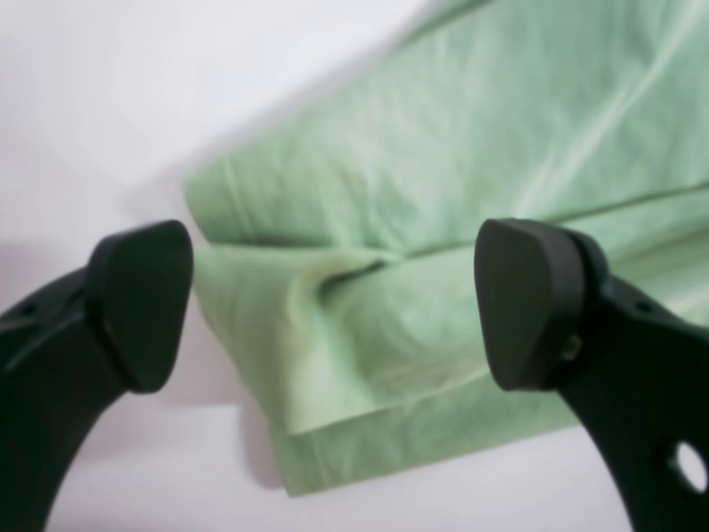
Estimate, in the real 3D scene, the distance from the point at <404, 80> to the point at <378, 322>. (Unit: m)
0.109
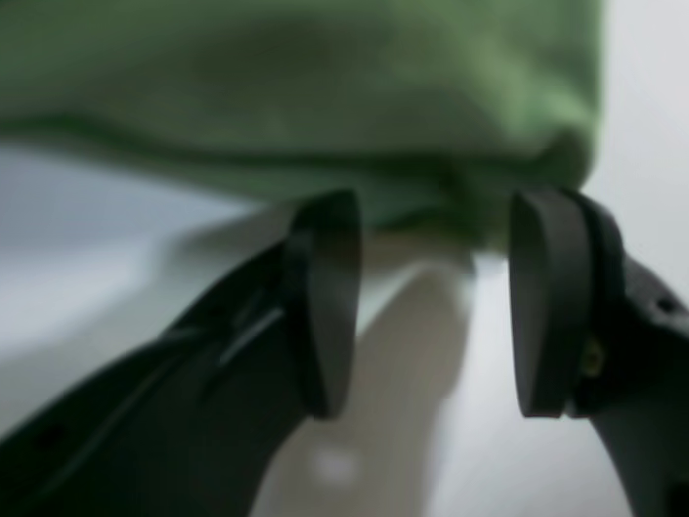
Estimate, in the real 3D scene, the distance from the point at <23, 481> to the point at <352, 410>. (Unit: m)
0.064
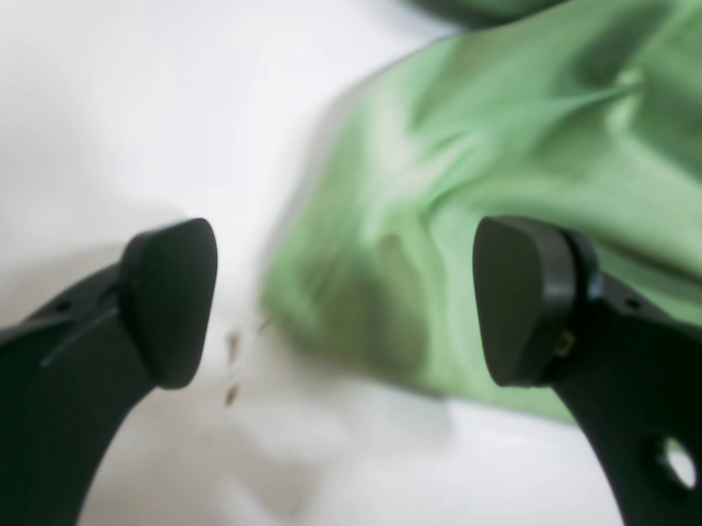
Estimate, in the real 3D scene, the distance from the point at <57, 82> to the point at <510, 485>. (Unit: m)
0.223
